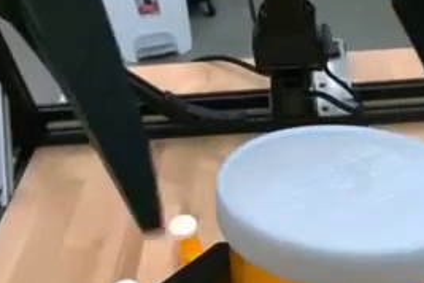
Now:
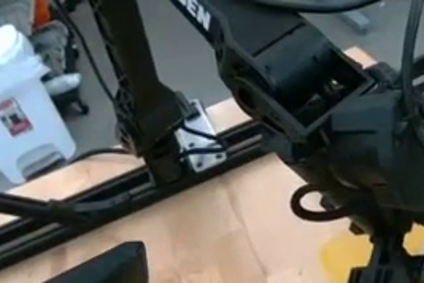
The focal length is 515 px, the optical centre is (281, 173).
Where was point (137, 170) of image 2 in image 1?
[258, 92]
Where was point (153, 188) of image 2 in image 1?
[270, 116]
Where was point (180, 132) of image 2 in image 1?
[317, 69]
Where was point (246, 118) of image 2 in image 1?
[387, 77]
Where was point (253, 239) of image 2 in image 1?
hidden
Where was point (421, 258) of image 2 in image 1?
out of view
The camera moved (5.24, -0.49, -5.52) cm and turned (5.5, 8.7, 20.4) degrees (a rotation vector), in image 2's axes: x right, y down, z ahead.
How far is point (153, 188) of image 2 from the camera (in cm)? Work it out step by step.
In image 1: (270, 116)
Lens distortion: small
Without the rotation = (270, 116) rotated by (-5.5, -8.7, -20.4) degrees = (182, 186)
Disparity in x = 182 - 153 = 29 px
Pixels from centre = 182 - 281 = -99 px
Depth = (focal length * move right - pixels from centre * move ahead) / disparity = (515 * 5.24 - (-99) * (-5.52)) / 29 = (2698.6 - 546.48) / 29 = 2152.12 / 29 = 74.2 cm
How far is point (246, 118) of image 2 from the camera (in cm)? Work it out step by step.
In image 1: (387, 77)
Lens distortion: small
Without the rotation = (387, 77) rotated by (-5.5, -8.7, -20.4) degrees = (278, 111)
Disparity in x = 278 - 246 = 32 px
Pixels from centre = 278 - 281 = -3 px
Depth = (focal length * move right - pixels from centre * move ahead) / disparity = (515 * 5.24 - (-3) * (-5.52)) / 32 = (2698.6 - 16.56) / 32 = 2682.04 / 32 = 83.8 cm
